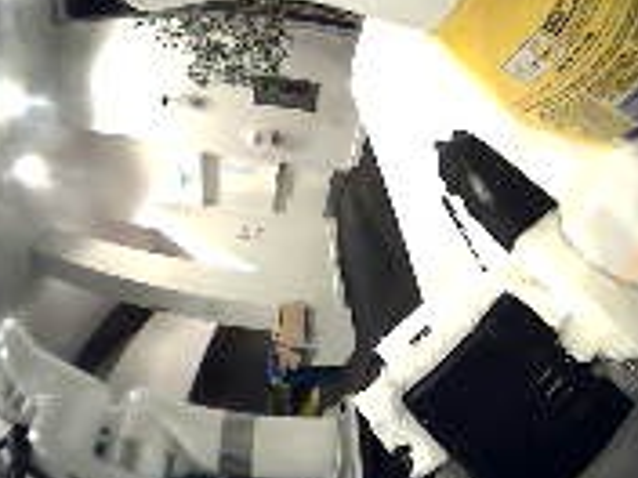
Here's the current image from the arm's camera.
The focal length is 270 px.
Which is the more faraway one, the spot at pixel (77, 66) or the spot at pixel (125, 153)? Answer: spot at pixel (125, 153)
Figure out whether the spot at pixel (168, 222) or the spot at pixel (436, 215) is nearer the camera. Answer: spot at pixel (436, 215)
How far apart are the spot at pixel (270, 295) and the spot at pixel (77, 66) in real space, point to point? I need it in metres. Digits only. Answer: 3.84
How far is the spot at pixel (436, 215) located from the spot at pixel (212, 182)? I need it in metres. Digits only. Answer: 3.93
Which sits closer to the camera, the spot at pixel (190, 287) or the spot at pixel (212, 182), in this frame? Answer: spot at pixel (190, 287)
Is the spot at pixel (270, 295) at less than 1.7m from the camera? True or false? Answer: False.
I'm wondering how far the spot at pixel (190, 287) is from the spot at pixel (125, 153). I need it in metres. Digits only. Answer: 2.21
